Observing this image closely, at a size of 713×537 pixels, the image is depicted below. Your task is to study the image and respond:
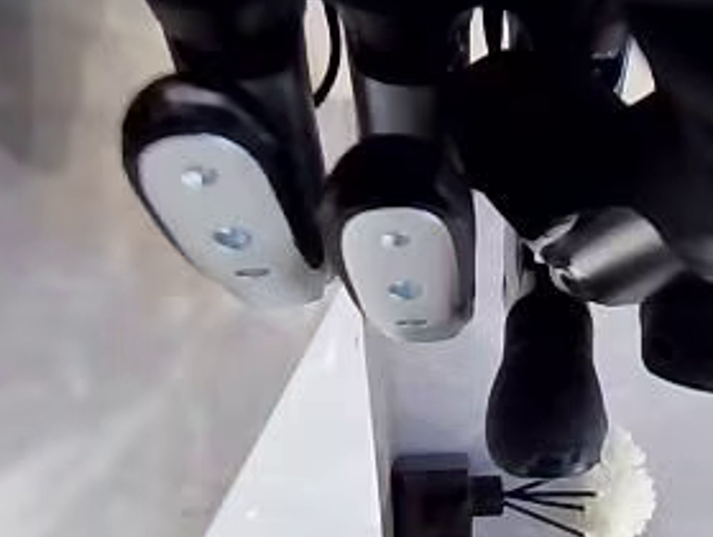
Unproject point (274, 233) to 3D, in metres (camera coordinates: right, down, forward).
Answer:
(-0.010, -0.004, 0.105)

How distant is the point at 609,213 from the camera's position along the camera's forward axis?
0.085 m

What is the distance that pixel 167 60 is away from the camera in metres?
0.131

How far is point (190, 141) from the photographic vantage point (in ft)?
0.302

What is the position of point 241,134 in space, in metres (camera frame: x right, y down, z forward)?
(-0.012, -0.014, 0.092)

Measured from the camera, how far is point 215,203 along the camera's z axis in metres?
0.100

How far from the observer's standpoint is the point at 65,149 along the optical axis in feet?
0.331

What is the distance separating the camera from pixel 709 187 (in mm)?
65

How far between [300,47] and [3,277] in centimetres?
4.1

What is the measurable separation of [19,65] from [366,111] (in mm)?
36

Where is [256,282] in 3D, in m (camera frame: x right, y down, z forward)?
(-0.014, 0.002, 0.116)

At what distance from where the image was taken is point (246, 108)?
9.3 cm

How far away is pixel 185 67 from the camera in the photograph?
3.64 inches

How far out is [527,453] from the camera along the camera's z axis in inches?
4.68
